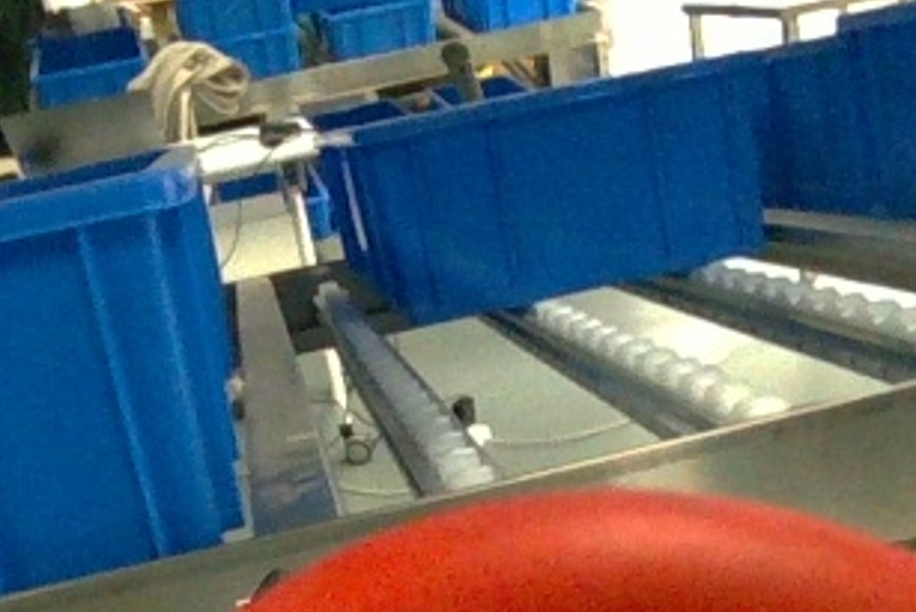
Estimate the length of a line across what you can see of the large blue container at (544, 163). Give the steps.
Real span ≈ 16.4 cm
Endpoints: (531, 93), (569, 290)
Span in pixels = sqrt((569 - 531)^2 + (290 - 93)^2) = 201 px
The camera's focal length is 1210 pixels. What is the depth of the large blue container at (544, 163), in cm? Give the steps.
Distance = focal length * real span / span in pixels = 1210 * 16.4 / 201 = 98.7 cm
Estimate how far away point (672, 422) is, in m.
0.65
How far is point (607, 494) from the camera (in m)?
0.10
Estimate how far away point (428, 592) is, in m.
0.09
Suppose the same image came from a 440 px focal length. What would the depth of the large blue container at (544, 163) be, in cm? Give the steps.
Distance = focal length * real span / span in pixels = 440 * 16.4 / 201 = 35.9 cm
